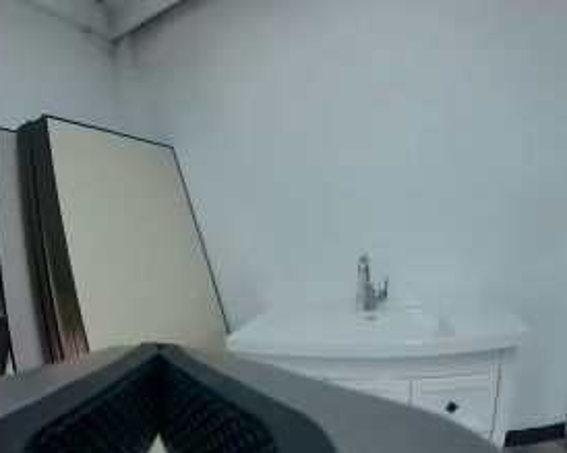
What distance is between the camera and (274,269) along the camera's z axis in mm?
1702

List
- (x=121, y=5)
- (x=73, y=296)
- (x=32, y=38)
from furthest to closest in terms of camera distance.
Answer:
(x=121, y=5)
(x=32, y=38)
(x=73, y=296)

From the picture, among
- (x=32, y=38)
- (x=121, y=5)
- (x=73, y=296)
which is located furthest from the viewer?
(x=121, y=5)

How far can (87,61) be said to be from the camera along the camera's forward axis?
1.644 m

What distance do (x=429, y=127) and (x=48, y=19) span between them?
2302mm

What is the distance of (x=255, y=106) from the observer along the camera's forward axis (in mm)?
1693

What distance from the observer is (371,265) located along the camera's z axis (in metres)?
1.573

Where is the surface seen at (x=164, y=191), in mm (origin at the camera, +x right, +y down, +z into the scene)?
(-639, -189, 1610)

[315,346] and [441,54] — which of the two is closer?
[315,346]

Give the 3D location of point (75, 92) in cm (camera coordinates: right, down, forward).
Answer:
(-124.7, -84.7, 152.1)

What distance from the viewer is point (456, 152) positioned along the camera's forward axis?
1444mm

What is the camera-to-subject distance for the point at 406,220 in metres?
1.521

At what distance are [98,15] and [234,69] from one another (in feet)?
3.770

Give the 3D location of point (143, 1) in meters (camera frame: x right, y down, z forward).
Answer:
(-0.859, -1.577, 1.676)

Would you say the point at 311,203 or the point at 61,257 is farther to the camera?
the point at 311,203

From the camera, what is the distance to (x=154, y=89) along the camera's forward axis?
1.872 m

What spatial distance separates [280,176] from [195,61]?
0.954 m

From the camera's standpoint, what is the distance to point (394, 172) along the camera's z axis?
1529 mm

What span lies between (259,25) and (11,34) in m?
1.491

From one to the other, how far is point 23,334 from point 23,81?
135.2 centimetres

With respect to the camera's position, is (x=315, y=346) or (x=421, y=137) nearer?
(x=315, y=346)

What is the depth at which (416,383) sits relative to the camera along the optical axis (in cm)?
105.5

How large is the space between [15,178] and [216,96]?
123.0 cm
